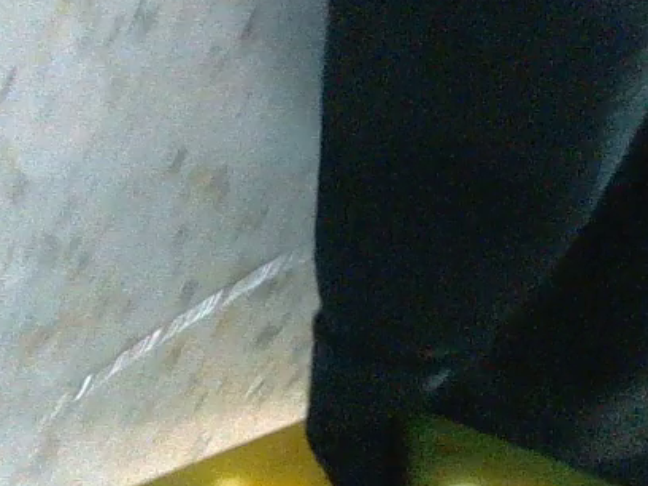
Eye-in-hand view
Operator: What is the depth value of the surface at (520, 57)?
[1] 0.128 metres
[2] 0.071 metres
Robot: 2
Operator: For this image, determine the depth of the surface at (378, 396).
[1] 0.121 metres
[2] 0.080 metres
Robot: 2
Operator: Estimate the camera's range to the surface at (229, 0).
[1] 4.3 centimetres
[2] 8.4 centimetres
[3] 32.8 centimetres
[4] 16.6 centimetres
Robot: 2
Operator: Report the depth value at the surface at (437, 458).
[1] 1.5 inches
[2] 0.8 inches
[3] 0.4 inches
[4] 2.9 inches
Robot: 4
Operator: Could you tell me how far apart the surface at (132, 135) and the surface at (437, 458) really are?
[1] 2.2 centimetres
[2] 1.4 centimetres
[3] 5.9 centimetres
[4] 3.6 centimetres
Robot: 3
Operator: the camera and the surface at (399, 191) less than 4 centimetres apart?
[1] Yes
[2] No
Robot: 2
